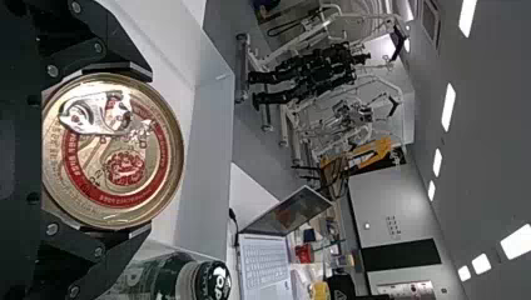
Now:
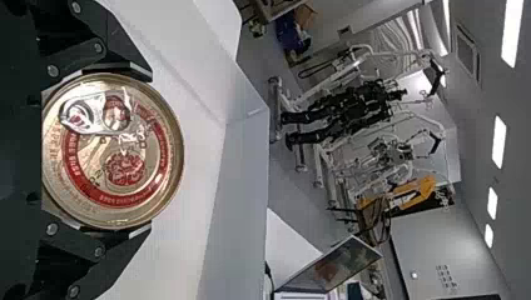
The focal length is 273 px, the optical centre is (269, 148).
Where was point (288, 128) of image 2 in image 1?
[255, 88]
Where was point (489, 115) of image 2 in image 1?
[442, 82]
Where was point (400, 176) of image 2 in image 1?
[360, 137]
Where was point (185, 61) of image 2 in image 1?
[157, 28]
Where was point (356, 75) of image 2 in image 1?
[324, 36]
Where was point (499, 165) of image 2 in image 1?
[446, 128]
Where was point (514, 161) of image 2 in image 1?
[460, 125]
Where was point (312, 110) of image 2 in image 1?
[279, 71]
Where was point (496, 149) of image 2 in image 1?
[445, 113]
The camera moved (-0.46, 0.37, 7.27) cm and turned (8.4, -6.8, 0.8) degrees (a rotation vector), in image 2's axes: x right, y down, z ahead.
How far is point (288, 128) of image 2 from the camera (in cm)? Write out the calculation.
In image 1: (255, 88)
Lens distortion: small
Corrected for the turn = (255, 88) rotated by (-8.4, 6.8, -0.8) degrees = (287, 129)
Disparity in x = 287 − 288 = -1 px, too small to triangulate
Estimated depth ≈ 342.7 cm
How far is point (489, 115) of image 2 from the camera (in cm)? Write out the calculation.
In image 1: (442, 82)
Lens distortion: small
Corrected for the turn = (442, 82) rotated by (-8.4, 6.8, -0.8) degrees = (485, 117)
Disparity in x = 485 − 489 = -4 px, too small to triangulate
Estimated depth ≈ 433.4 cm
